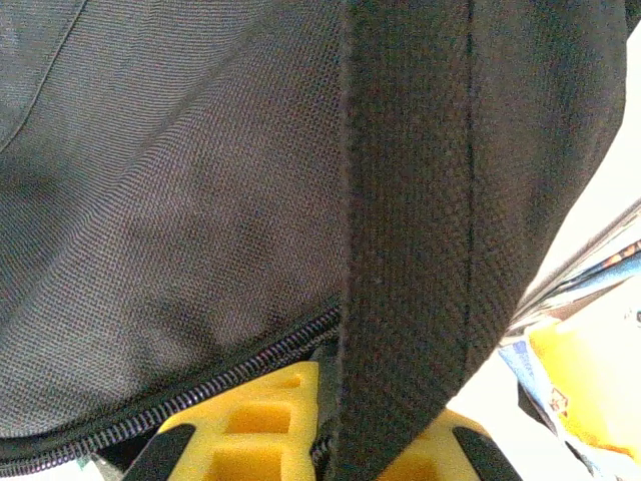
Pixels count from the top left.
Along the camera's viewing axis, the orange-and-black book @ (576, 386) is 0.171 metres out.
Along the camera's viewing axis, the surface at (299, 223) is 0.164 metres out.
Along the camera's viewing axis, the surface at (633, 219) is 0.166 metres out.
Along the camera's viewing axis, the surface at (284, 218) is 0.164 metres out.
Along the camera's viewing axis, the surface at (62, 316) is 0.160 metres out.
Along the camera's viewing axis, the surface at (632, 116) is 0.161 metres out.
